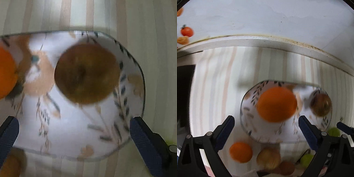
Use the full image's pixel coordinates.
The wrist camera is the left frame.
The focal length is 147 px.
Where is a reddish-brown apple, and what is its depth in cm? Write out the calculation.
Position in the image: (86, 73)
Opposite edges: (64, 95), (110, 51)
Size in pixels = sqrt((110 - 64)^2 + (95 - 51)^2) = 64 px
Physical size ≈ 5.9 cm
Depth = focal length * physical size / size in pixels = 147 * 5.9 / 64 = 13.6 cm
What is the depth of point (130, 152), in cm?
17.5
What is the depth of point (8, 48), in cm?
20.0
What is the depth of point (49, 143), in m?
0.18
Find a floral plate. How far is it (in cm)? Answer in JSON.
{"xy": [51, 129], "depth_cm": 19.0}
